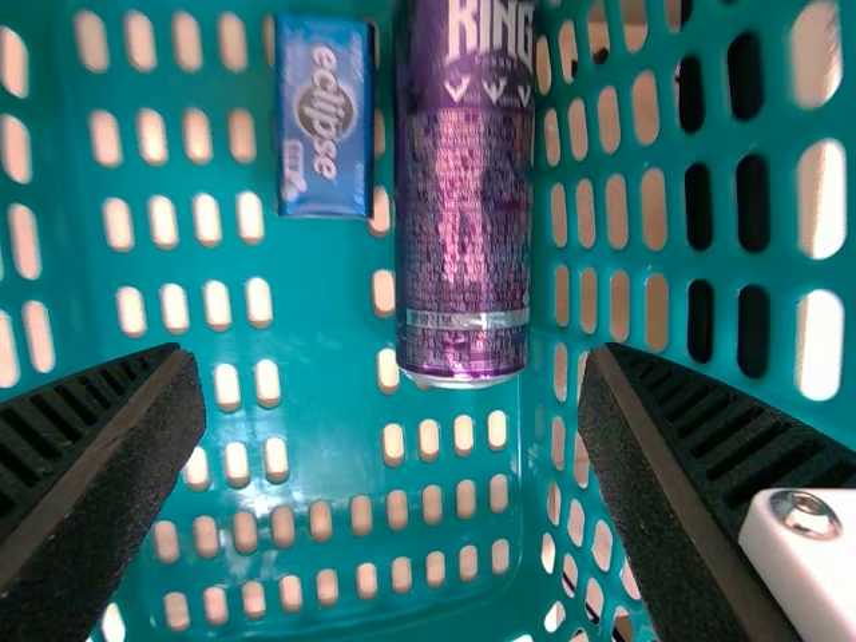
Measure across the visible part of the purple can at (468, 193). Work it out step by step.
Real size: about 5.3 cm
Edge pixels: (396, 193), (531, 193)
Size in the image = 531 - 396 = 135 px
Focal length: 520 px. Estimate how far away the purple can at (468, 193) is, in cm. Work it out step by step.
Depth = focal length * real size / size in the image = 520 * 5.3 / 135 = 20.4 cm
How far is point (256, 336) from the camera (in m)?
0.238
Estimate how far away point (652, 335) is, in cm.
17.6
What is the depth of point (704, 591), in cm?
6.4
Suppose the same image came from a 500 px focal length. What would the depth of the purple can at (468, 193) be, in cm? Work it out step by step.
Depth = focal length * real size / size in the image = 500 * 5.3 / 135 = 19.6 cm
